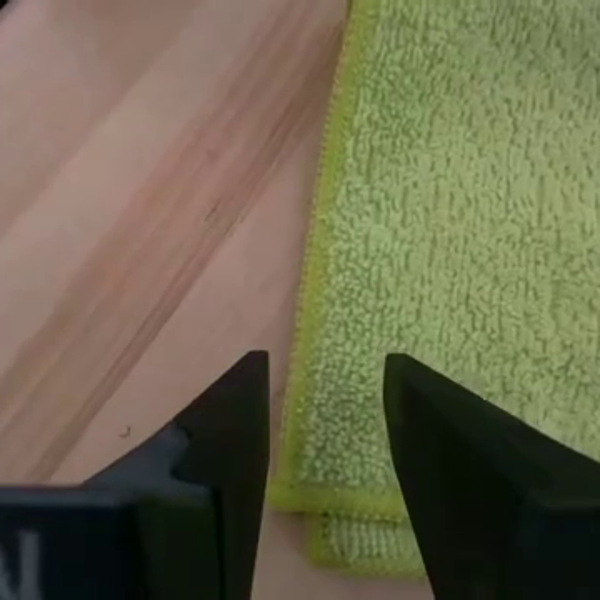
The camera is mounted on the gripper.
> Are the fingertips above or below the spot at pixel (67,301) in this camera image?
below
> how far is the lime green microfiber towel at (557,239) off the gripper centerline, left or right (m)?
right 0.06 meters
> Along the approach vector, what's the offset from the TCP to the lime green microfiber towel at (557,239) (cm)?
3 centimeters
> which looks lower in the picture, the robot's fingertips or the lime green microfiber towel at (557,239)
the robot's fingertips
